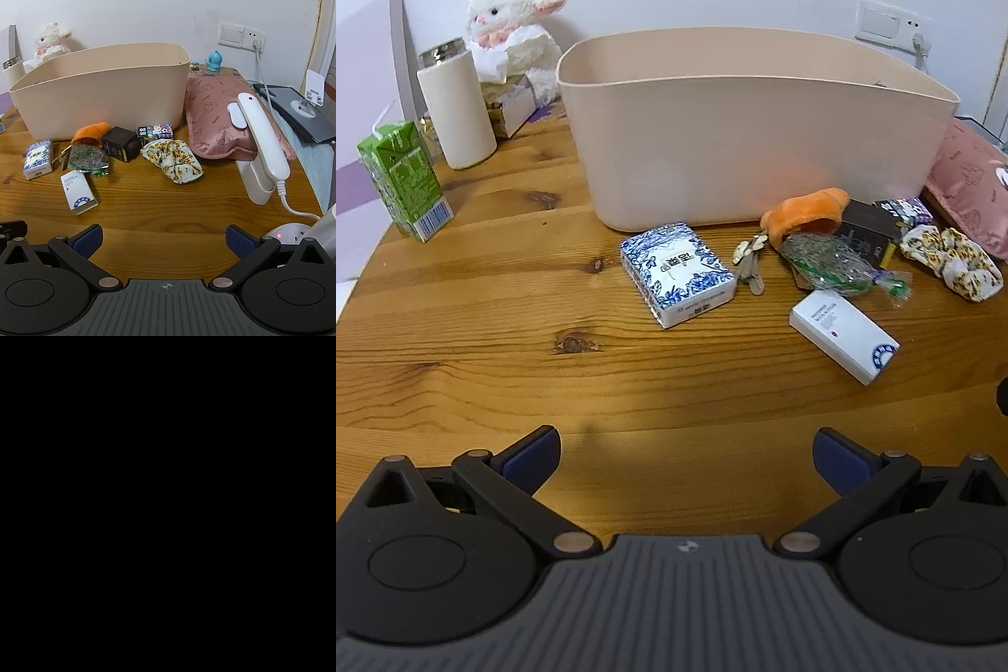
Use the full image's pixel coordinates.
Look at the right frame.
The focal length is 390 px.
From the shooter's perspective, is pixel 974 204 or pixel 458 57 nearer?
pixel 974 204

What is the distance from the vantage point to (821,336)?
0.200 m

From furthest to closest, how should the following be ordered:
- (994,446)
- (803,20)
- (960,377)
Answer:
(803,20), (960,377), (994,446)

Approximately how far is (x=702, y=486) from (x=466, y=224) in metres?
0.297

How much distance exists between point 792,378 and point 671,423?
0.070m

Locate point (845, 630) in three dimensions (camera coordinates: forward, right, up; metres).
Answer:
(0.037, 0.023, -0.040)

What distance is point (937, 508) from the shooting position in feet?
0.193

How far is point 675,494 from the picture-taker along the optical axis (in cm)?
16.9

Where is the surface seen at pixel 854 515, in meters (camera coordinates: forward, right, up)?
(0.065, 0.036, -0.036)

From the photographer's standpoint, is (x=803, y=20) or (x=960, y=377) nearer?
(x=960, y=377)

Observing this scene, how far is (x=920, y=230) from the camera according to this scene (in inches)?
9.56

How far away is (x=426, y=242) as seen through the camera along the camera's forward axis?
0.296 metres

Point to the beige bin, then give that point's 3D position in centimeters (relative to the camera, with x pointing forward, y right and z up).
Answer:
(755, 130), at (20.0, 4.8, 12.1)

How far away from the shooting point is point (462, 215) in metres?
0.316

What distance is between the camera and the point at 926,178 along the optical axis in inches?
9.78

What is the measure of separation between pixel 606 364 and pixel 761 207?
15.0 cm

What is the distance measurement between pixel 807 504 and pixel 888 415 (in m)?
0.069

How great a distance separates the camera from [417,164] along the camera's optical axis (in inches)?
9.95
